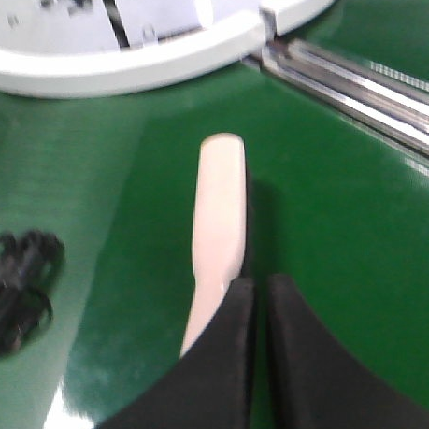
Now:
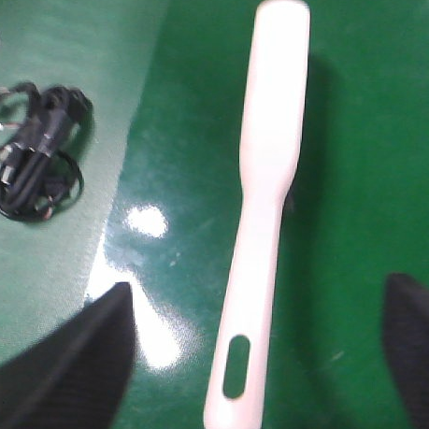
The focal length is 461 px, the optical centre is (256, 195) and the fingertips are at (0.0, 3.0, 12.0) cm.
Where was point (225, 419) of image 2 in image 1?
out of view
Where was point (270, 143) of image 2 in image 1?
[216, 238]
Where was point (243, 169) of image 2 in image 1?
[195, 263]
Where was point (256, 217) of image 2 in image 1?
[206, 295]
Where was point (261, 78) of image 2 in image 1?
[206, 191]
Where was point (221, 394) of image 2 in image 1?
out of view
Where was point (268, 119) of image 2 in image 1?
[214, 220]
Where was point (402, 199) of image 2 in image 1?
[351, 281]
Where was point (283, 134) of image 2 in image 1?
[227, 229]
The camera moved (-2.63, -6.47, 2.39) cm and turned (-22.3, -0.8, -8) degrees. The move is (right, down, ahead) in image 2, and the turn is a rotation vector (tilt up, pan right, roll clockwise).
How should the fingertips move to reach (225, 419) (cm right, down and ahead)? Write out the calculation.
In image 1: out of view, so can't triangulate
Depth ~ 19.4 cm
Right of the camera = (x - centre x) * depth / focal length = (225 - 256) * 19.4 / 461 = -1.3 cm
Down from the camera = (y - centre y) * depth / focal length = (419 - 195) * 19.4 / 461 = 9.4 cm
From the fingertips = (right, down, depth) - fingertips = (-1.3, 9.4, 19.4) - (0.0, 3.0, 12.0) = (-1.3, 6.4, 7.4) cm
Is that point where the fingertips would close? no
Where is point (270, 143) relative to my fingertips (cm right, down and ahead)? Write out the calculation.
In image 1: (216, 238)
Lens distortion: small
Corrected for the turn = (216, 238) rotated by (22.3, 0.8, 8) degrees = (228, 49)
Shift in y = 49 - 143 = -94 px
Pixels from centre = 49 - 195 = -146 px
Depth = (focal length * move down - pixels from centre * move ahead) / shift = (461 * (-6.47) - (-146) * 2.39) / (-94) = (-2982.67 - (-348.94)) / (-94) = -2633.73 / (-94) = 28.0 cm
Right of the camera = (x - centre x) * depth / focal length = (270 - 256) * 28.0 / 461 = 0.9 cm
Down from the camera = (y - centre y) * depth / focal length = (143 - 195) * 28.0 / 461 = -3.2 cm
From the fingertips = (right, down, depth) - fingertips = (0.9, -3.2, 28.0) - (0.0, 3.0, 12.0) = (0.9, -6.2, 16.0) cm
Is that point where the fingertips would close? no
